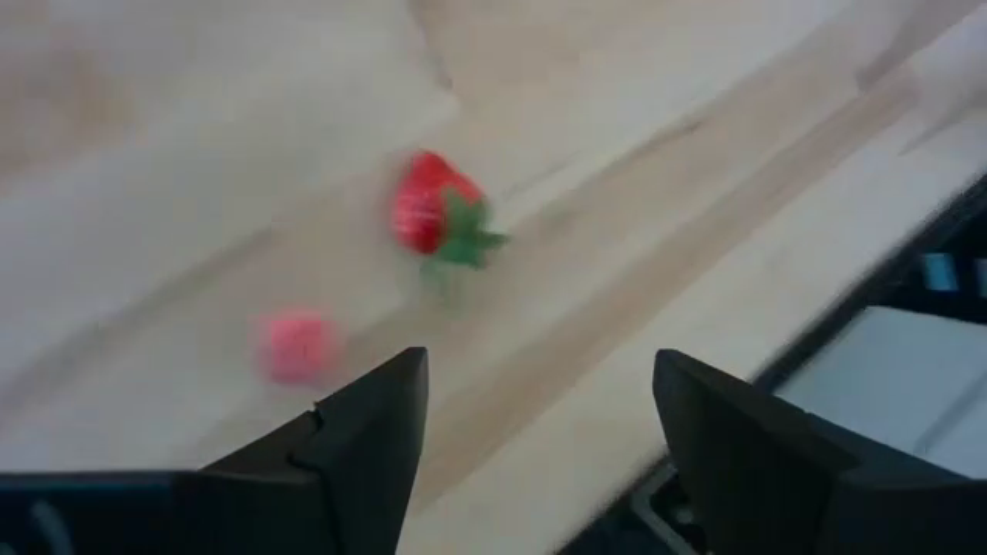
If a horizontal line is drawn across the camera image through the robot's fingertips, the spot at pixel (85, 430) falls below it.
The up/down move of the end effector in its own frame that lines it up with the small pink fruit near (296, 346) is 0.030 m down.
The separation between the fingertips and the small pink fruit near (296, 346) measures 0.113 m.
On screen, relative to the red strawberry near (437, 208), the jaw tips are lower.
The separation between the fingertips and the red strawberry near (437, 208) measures 0.103 m.
